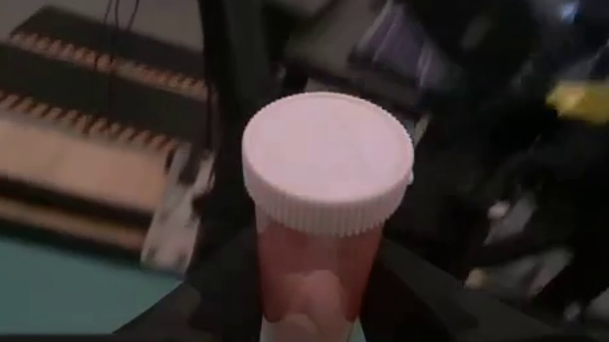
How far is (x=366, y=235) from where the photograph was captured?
0.246 feet

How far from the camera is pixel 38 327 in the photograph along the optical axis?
12.21 inches

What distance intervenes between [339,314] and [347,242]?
0.025 m

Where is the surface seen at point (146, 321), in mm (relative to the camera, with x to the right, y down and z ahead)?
(-23, 22, 60)

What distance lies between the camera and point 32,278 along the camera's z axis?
0.335m

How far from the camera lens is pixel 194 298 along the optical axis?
0.221 feet

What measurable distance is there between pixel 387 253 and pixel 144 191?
37.6 cm

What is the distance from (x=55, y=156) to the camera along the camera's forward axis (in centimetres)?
41.7

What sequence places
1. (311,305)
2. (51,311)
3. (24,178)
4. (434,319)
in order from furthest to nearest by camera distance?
(24,178)
(51,311)
(311,305)
(434,319)

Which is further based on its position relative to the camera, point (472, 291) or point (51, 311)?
point (51, 311)

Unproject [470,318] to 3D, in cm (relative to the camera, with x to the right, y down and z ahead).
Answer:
(2.4, 2.1, 6.4)

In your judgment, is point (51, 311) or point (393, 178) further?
point (51, 311)

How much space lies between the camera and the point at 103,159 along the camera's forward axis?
1.426 feet

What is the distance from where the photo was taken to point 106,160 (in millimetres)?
434

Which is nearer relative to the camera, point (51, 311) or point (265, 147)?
point (265, 147)

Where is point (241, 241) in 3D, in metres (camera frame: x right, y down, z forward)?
(-0.014, 0.015, 0.095)

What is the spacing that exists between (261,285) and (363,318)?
2.5cm

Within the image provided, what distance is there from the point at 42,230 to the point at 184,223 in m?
0.126

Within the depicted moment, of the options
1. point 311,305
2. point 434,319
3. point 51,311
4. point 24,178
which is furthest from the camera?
point 24,178

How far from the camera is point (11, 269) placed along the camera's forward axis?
0.335 m

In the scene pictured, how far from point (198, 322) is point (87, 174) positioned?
408 mm

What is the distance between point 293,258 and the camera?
0.254 feet
